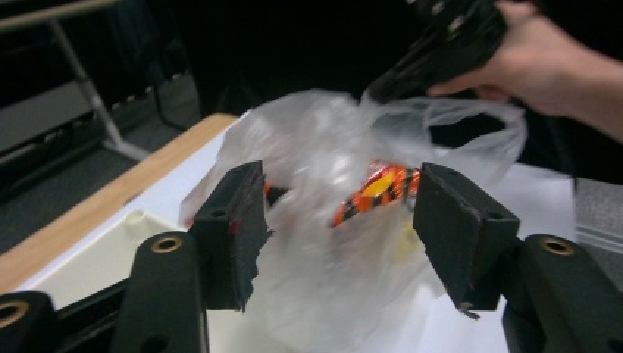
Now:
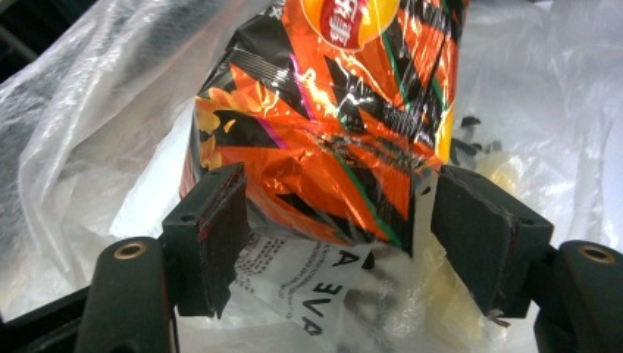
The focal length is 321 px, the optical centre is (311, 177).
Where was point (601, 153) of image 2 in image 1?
hidden
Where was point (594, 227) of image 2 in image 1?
hidden
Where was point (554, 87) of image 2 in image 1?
hidden
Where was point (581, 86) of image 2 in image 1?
hidden
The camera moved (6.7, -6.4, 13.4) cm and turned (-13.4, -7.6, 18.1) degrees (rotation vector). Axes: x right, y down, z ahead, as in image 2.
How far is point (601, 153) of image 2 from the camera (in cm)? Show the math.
Same point in image 1: hidden, so can't triangulate
Depth ≈ 17.7 cm
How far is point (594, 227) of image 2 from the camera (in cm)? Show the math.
Same point in image 1: hidden, so can't triangulate
Depth ≈ 16.0 cm
